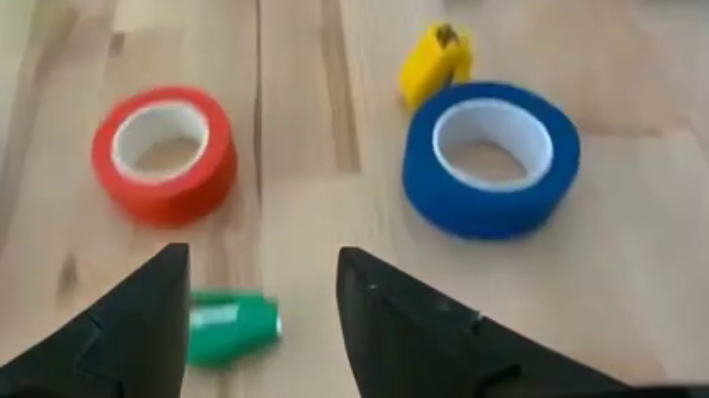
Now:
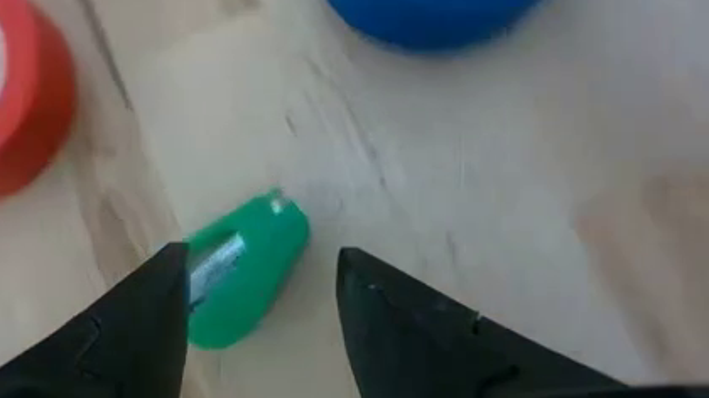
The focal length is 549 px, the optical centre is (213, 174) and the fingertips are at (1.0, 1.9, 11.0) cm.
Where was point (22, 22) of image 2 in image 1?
[221, 133]
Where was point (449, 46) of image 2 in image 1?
[476, 235]
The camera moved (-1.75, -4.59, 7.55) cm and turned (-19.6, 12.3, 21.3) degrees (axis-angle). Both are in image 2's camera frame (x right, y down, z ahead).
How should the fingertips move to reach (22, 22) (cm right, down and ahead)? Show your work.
Match in image 1: (221, 133)
Lens distortion: small
With the camera's turn undone = (221, 133) rotated by (19.6, -12.3, -21.3) degrees = (43, -45)
Disparity in y = -45 - 22 = -67 px
Pixels from centre = -45 - 174 = -219 px
Depth = (focal length * move down - pixels from centre * move ahead) / disparity = (549 * (-4.59) - (-219) * 7.55) / (-67) = (-2519.91 - (-1653.45)) / (-67) = -866.46 / (-67) = 12.9 cm
Right of the camera = (x - centre x) * depth / focal length = (22 - 213) * 12.9 / 549 = -4.5 cm
Down from the camera = (y - centre y) * depth / focal length = (22 - 174) * 12.9 / 549 = -3.6 cm
Offset = (right, down, depth) - fingertips = (-4.5, -3.6, 12.9) - (1.0, 1.9, 11.0) = (-5.5, -5.5, 1.9) cm
Between the fingers? no
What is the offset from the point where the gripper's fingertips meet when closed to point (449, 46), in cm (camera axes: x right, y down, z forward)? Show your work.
Match in image 1: (476, 235)
Lens distortion: small
With the camera's turn undone = (476, 235) rotated by (19.6, -12.3, -21.3) degrees = (322, -26)
Disparity in x = 322 - 449 = -127 px
Pixels from centre = 322 - 213 = 109 px
Depth = (focal length * move right - pixels from centre * move ahead) / disparity = (549 * (-1.75) - 109 * 7.55) / (-127) = (-960.75 - 822.95) / (-127) = -1783.7 / (-127) = 14.0 cm
Right of the camera = (x - centre x) * depth / focal length = (449 - 213) * 14.0 / 549 = 6.0 cm
Down from the camera = (y - centre y) * depth / focal length = (46 - 174) * 14.0 / 549 = -3.3 cm
Offset = (right, down, depth) - fingertips = (6.0, -3.3, 14.0) - (1.0, 1.9, 11.0) = (5.0, -5.2, 3.0) cm
Between the fingers? no
